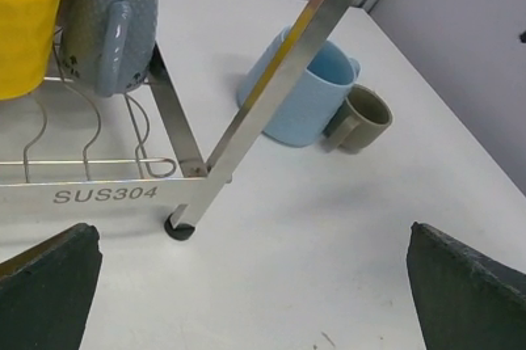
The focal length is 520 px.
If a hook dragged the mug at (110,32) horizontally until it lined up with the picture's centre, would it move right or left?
right
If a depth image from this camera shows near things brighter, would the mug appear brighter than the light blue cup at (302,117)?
yes
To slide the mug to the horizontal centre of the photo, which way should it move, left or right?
right
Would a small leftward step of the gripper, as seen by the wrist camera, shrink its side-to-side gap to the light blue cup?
no
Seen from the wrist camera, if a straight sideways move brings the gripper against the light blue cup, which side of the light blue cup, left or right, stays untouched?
right
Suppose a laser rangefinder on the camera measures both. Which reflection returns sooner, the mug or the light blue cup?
the mug
